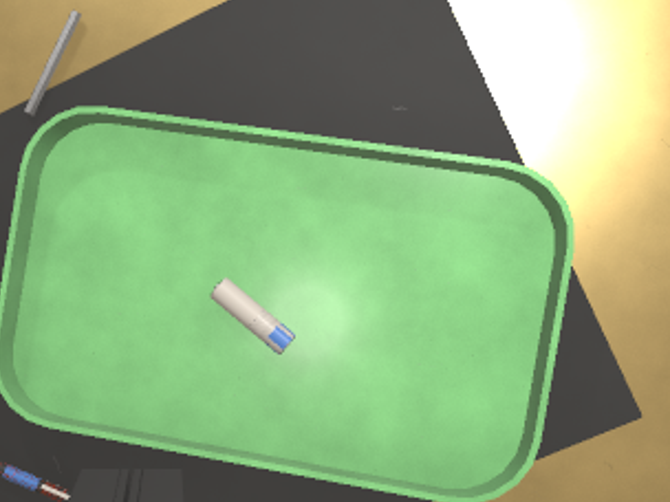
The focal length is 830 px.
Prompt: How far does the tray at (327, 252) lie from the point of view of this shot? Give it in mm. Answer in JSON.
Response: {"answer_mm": 465}

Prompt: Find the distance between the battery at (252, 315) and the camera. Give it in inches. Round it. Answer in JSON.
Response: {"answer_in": 18}

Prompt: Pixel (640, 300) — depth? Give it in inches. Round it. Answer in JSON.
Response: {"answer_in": 19}

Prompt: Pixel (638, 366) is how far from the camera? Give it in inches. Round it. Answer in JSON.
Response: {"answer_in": 18}

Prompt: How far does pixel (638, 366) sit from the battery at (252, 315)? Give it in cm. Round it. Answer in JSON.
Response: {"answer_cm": 21}

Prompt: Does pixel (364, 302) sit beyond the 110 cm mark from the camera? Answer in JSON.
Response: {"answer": false}

